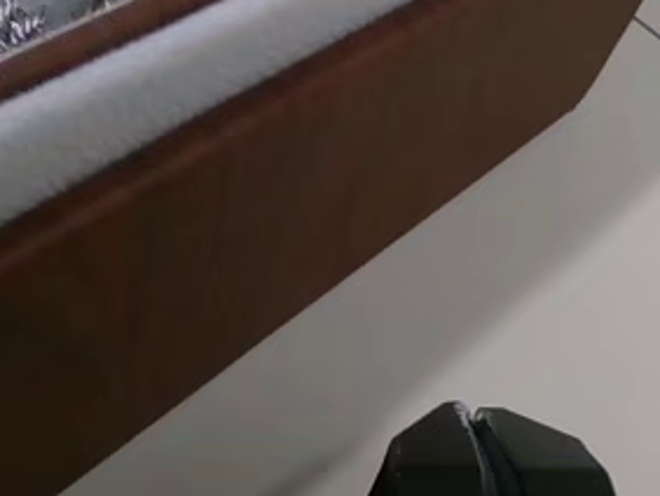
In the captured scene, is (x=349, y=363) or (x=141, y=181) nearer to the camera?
(x=141, y=181)

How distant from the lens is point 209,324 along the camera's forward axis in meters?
0.12

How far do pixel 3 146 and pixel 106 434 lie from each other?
0.175 feet

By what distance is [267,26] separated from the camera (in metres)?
0.09

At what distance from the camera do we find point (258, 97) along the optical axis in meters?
0.09

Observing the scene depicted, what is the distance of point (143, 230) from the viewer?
90 millimetres

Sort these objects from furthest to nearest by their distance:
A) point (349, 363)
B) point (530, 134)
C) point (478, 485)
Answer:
1. point (530, 134)
2. point (349, 363)
3. point (478, 485)

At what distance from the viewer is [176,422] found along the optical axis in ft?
0.42

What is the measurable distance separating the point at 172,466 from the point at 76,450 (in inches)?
0.56

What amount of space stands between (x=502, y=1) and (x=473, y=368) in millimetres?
56

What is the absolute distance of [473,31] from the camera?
0.377ft

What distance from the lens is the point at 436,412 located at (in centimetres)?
9.2

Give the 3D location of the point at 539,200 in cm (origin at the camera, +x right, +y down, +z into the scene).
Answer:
(3.8, -0.9, 16.8)

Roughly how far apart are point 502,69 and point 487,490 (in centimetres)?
7.9

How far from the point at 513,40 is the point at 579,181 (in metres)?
0.05

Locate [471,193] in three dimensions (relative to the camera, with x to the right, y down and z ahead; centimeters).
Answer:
(2.5, -1.0, 16.5)

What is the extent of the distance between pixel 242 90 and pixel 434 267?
69 mm

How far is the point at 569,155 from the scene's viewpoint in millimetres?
177

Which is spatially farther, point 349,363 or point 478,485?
point 349,363

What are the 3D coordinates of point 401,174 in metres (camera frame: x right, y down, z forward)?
(0.010, -0.010, 0.133)

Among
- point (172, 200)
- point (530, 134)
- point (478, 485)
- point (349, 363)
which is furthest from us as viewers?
point (530, 134)

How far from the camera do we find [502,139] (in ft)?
0.52
